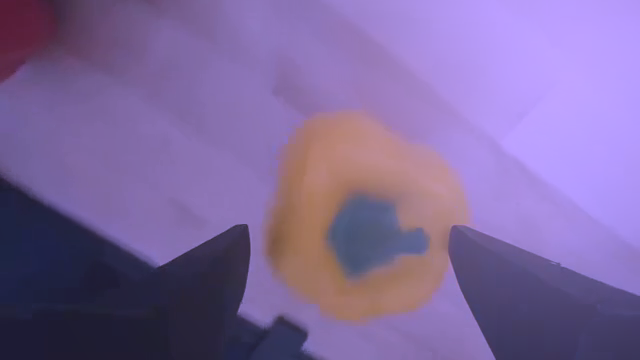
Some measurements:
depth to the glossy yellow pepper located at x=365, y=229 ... 12 centimeters
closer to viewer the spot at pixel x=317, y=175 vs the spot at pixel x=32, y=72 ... the spot at pixel x=317, y=175
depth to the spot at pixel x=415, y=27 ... 15 centimeters
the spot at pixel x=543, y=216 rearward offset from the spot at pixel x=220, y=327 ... 10 centimeters
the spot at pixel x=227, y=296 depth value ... 9 centimeters
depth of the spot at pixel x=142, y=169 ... 20 centimeters
